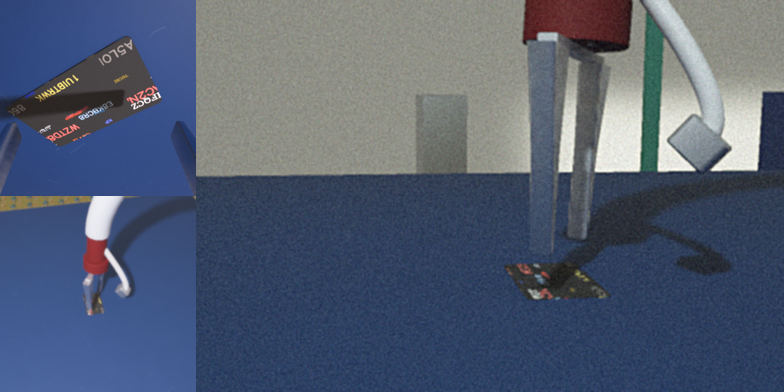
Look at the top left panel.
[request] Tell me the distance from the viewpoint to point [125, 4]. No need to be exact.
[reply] 8 cm.
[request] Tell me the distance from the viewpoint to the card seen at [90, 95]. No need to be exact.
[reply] 11 cm.
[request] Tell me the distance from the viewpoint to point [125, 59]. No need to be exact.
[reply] 10 cm.
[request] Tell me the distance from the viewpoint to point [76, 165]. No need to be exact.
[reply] 17 cm.
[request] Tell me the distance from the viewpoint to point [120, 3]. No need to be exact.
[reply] 8 cm.
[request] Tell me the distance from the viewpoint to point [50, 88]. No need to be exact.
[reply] 11 cm.
